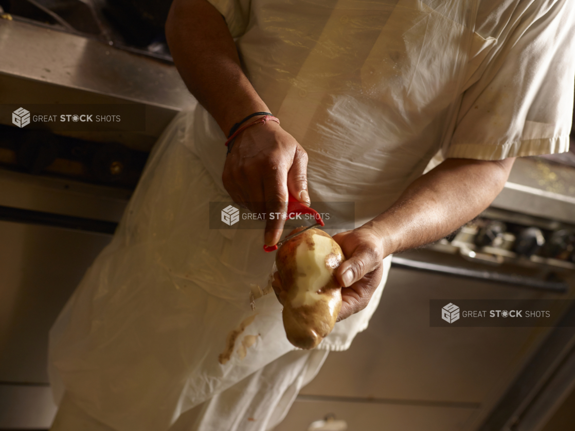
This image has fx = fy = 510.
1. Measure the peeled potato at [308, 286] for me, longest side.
Best guess, 137 mm.
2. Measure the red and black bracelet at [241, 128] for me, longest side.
Best guess, 65 mm.
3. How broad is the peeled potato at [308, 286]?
69 mm wide.
